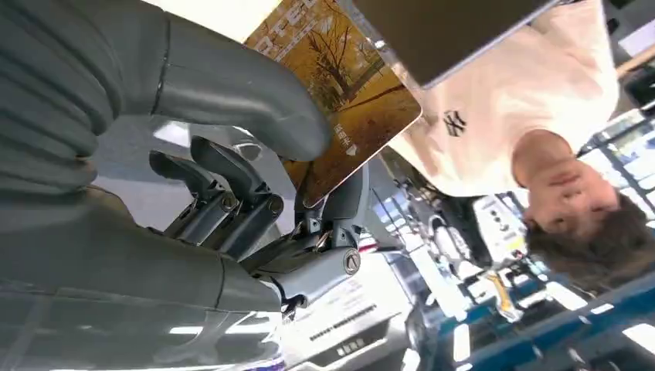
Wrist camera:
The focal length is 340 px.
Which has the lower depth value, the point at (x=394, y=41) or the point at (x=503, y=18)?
point at (x=503, y=18)
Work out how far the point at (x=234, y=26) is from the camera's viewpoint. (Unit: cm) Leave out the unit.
43.1
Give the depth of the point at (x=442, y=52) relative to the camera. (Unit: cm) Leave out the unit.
23.6
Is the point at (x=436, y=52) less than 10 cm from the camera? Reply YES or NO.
NO
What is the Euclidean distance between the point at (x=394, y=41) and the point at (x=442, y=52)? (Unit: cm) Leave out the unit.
4.2
